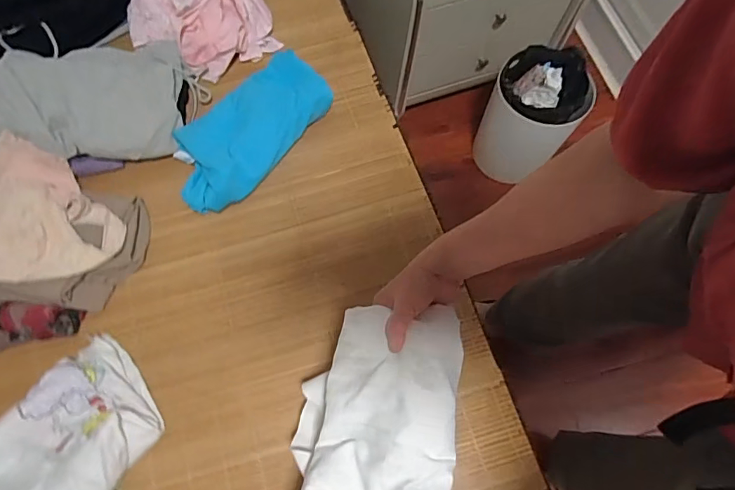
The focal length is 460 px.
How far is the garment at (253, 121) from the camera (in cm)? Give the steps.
Edges: (181, 194), (325, 81)
Physical span ≈ 31.7 cm
Span in pixels = sqrt((325 - 181)^2 + (194 - 81)^2) = 183 px
Depth = focal length * physical span / span in pixels = 460 * 31.7 / 183 = 79.7 cm
